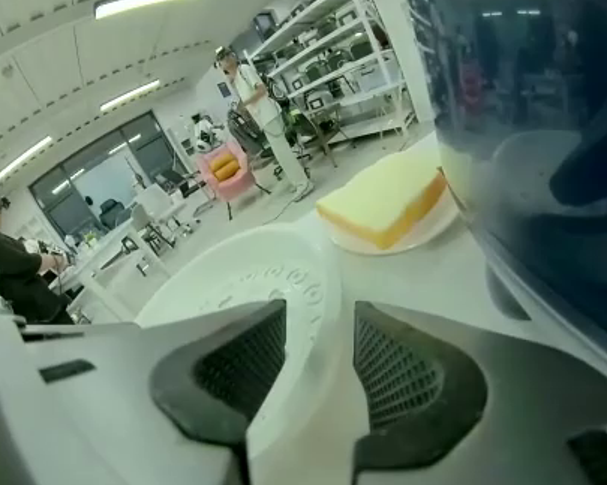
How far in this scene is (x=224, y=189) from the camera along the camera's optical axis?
2.59 m

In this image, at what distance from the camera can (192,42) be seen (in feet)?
9.52

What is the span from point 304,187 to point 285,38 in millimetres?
2274

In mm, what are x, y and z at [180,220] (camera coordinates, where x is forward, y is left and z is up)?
(3494, 2014, 294)

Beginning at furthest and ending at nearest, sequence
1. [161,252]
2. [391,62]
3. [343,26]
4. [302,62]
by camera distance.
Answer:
[161,252]
[302,62]
[391,62]
[343,26]

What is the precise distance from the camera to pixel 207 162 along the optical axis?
9.260 feet

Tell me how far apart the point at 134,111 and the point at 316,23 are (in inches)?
172.04

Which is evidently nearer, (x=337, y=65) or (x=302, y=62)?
(x=337, y=65)

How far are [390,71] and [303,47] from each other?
4.274 ft

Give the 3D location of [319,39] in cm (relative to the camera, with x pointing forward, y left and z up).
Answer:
(205.3, -16.6, 244.8)

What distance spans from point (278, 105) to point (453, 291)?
2.17 meters

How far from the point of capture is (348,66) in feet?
6.65

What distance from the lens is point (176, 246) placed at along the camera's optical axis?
3.03 meters

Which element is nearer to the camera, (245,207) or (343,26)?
(343,26)

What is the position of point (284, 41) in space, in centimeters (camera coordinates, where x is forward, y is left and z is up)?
(243.7, 33.8, 285.0)

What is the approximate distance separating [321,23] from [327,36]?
0.28 meters

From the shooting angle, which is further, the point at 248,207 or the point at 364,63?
the point at 248,207

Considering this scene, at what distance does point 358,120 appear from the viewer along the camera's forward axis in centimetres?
302.6

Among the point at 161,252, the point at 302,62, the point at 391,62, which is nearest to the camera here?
the point at 391,62

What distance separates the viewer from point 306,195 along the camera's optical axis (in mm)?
2263

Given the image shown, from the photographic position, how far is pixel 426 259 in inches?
6.51

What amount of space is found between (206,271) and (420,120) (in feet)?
10.06

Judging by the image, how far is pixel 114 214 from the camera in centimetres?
330.0
